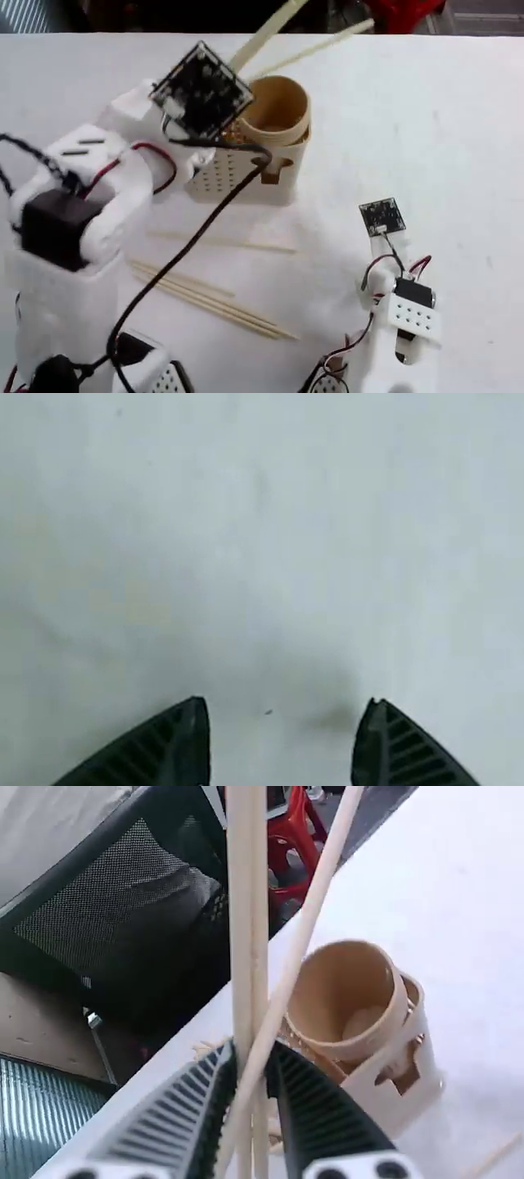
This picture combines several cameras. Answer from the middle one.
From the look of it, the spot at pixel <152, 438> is 130mm from the camera.
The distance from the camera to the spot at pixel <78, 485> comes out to 127mm.
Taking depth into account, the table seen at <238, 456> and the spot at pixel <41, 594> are 50mm apart.
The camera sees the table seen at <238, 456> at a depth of 135mm.
